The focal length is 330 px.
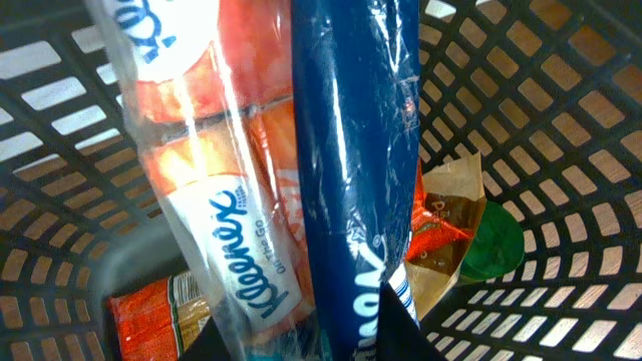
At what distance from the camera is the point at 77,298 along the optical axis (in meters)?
0.262

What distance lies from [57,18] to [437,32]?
257 mm

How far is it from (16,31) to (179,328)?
0.223 metres

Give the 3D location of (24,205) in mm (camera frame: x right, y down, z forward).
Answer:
(-193, 15, 209)

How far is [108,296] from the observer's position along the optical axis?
0.971ft

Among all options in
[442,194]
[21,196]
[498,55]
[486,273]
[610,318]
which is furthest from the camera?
[442,194]

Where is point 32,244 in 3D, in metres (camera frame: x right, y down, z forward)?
(-0.201, 0.044, 0.224)

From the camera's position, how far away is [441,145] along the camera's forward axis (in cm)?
34.0

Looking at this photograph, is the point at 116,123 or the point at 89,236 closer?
the point at 116,123

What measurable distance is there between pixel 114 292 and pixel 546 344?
1.137 feet

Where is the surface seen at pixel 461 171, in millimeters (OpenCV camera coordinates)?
(126, -9, 293)

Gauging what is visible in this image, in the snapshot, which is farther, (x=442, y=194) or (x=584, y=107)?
(x=442, y=194)

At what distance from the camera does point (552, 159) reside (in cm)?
24.9

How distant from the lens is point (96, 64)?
0.559ft

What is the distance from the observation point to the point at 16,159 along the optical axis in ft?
0.617

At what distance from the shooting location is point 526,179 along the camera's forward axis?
274 millimetres

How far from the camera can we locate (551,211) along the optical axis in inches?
10.21

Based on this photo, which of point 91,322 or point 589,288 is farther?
point 91,322

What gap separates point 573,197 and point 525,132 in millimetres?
59

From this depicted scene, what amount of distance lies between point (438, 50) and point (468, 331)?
0.771 feet

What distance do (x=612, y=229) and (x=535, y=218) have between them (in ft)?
0.198

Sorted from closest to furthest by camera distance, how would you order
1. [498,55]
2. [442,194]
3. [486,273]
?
[498,55] → [486,273] → [442,194]

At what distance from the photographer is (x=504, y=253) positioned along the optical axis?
27.4 cm
